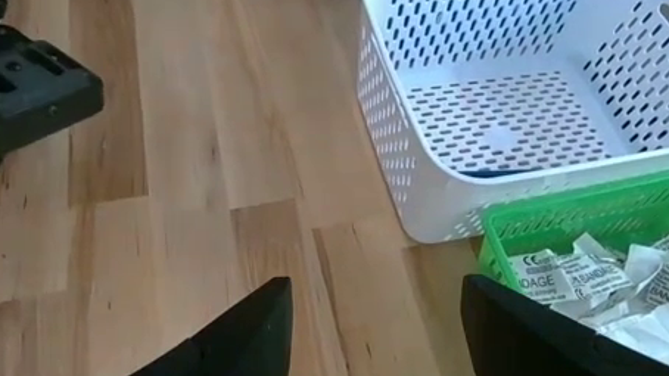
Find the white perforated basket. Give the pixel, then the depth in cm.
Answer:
(566, 93), 34.9 cm

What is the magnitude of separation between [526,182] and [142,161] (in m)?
0.217

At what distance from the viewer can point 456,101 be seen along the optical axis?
335 millimetres

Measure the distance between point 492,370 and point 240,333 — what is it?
0.047 m

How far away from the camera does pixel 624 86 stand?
1.067 feet

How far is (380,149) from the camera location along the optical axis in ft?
0.956

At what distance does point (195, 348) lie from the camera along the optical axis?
69 mm

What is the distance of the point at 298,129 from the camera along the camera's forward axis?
31.4 cm

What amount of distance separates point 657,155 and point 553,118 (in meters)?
0.122

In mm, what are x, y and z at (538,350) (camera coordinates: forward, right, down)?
(72, 31, 25)

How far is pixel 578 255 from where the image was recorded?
257 millimetres

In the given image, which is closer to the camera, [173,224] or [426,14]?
[173,224]

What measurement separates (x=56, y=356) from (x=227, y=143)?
149 millimetres

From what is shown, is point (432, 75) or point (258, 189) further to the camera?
point (432, 75)

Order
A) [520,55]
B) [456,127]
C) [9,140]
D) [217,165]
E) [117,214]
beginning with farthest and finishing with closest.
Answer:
1. [520,55]
2. [456,127]
3. [217,165]
4. [117,214]
5. [9,140]

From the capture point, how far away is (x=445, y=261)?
274mm

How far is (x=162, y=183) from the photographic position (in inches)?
11.14

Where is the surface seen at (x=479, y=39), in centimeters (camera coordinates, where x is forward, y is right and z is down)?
(33.3, 10.0, -10.3)
